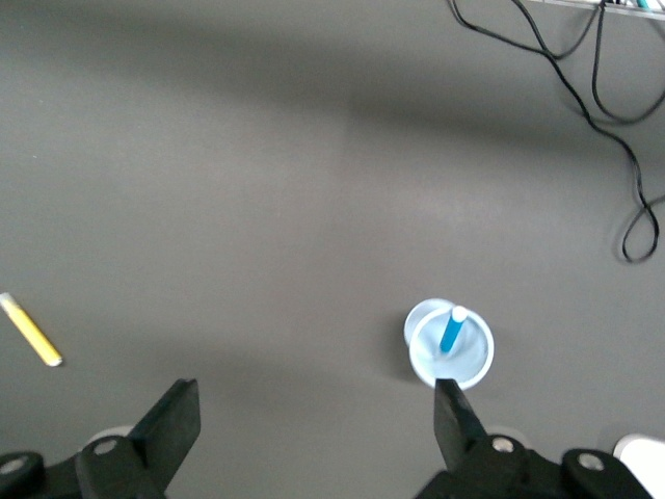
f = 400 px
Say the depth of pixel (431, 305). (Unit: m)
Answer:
0.523 m
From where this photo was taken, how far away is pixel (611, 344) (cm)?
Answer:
50.9 cm
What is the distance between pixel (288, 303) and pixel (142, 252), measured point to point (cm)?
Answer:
22.2 cm
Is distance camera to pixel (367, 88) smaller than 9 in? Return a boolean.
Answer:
False
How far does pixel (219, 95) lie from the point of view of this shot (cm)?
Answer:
56.1 cm
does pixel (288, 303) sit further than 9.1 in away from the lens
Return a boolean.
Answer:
True
